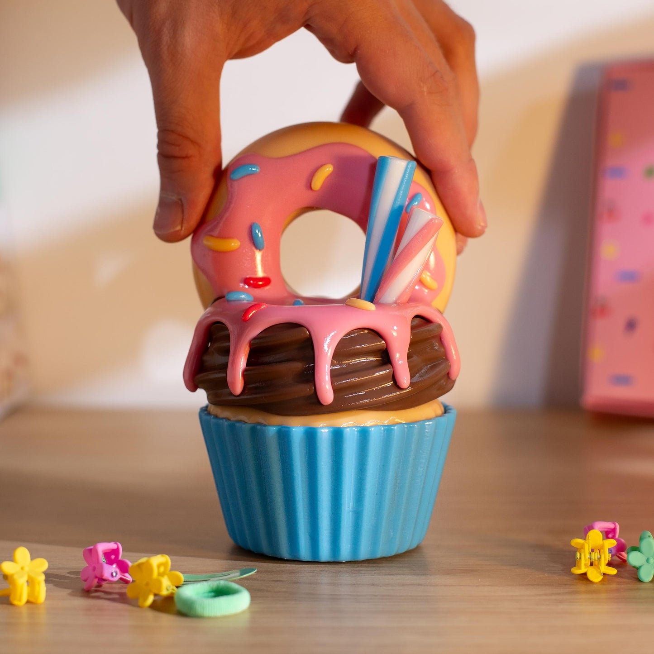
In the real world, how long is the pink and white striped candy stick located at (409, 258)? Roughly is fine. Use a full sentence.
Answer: Along its longest axis, the pink and white striped candy stick located at (409, 258) measures 4 centimeters.
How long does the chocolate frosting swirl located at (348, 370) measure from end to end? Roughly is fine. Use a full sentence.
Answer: In real life, the chocolate frosting swirl located at (348, 370) is about 9 centimeters long.
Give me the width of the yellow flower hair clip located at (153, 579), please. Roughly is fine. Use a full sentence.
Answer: From the image, the width of the yellow flower hair clip located at (153, 579) is estimated at 2 centimeters.
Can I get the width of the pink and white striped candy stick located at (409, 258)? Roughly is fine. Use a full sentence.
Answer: The true width of the pink and white striped candy stick located at (409, 258) is 1 centimeter.
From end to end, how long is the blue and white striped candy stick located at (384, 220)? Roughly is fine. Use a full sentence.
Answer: The object referred to as the blue and white striped candy stick located at (384, 220) is roughly 6 centimeters long.
